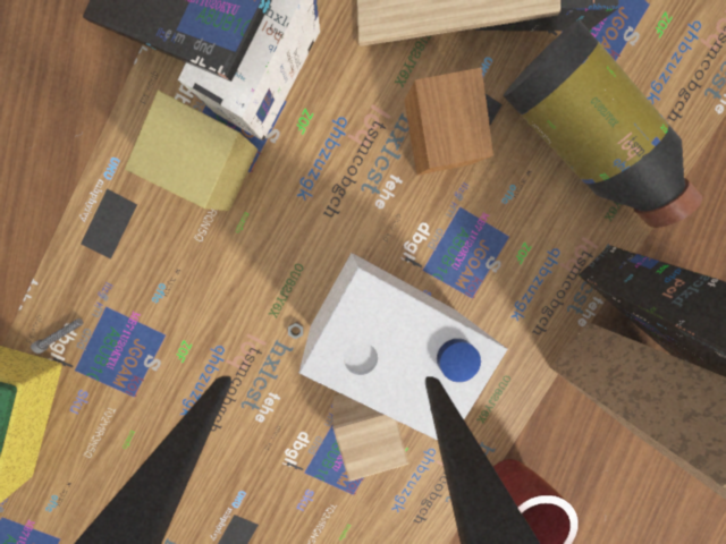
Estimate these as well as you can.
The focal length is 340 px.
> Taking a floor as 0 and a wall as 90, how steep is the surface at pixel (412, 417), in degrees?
About 0 deg.
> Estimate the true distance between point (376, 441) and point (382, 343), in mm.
About 83 mm.
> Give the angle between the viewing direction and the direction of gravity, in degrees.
About 9 deg.
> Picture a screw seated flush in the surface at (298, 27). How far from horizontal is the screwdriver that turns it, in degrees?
About 0 deg.
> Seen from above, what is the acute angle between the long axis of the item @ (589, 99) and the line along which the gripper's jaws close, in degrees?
About 41 deg.
